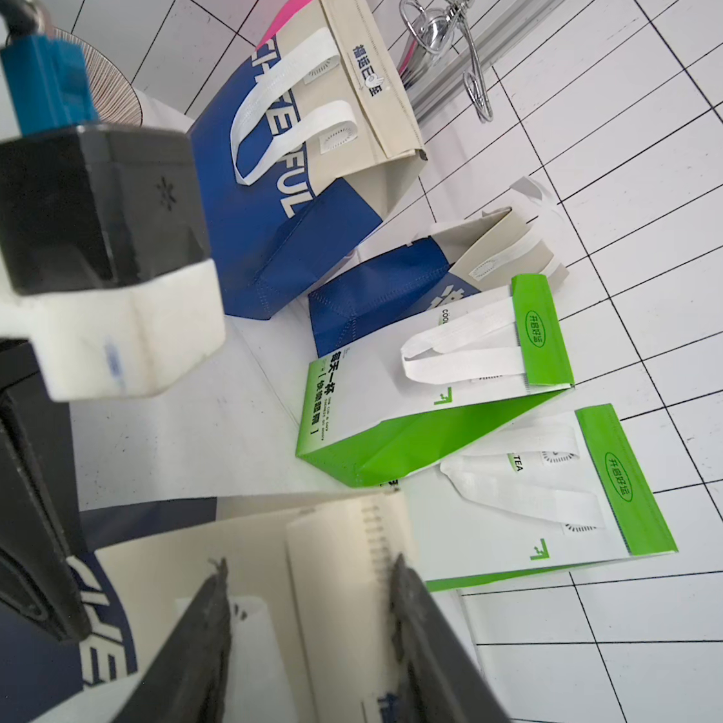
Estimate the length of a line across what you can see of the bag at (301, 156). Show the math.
Real span ~ 19.9 cm
Edge pixels: (229, 79), (372, 231)
Apparent span = sqrt((372 - 229)**2 + (231 - 79)**2) = 209 px
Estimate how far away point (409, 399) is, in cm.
38.6
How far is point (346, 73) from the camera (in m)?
0.371
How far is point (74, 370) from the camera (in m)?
0.089
